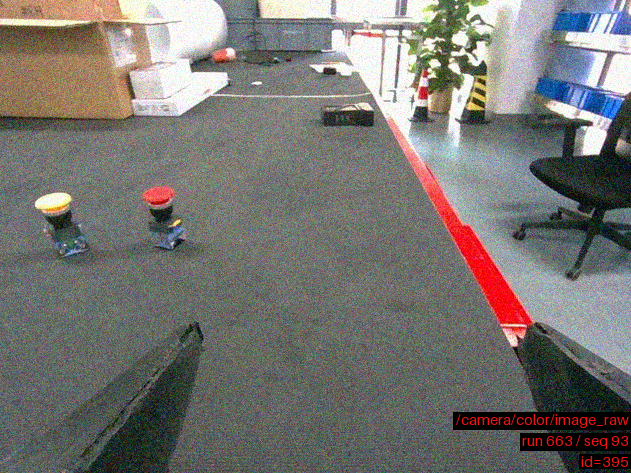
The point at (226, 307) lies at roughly 442 mm from the camera.
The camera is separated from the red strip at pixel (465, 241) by 581 mm.
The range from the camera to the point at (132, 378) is 77 mm.
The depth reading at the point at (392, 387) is 350 mm.
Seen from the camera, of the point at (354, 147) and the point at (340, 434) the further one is the point at (354, 147).
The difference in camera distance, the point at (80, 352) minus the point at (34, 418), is 60 mm.
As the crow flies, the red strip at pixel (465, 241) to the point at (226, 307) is 355 mm.
